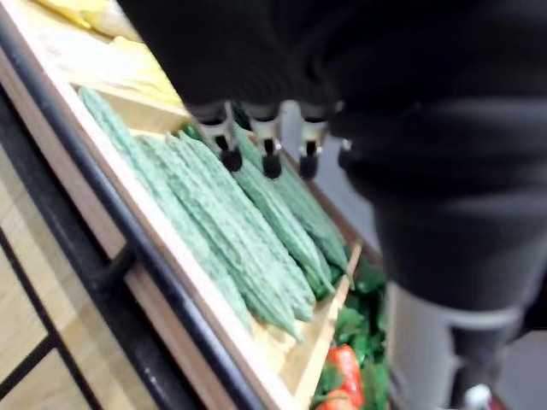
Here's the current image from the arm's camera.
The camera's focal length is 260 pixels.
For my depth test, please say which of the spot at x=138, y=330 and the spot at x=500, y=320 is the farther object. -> spot at x=138, y=330
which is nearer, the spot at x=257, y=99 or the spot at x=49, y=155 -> spot at x=257, y=99
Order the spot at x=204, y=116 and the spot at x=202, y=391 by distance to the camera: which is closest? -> spot at x=204, y=116
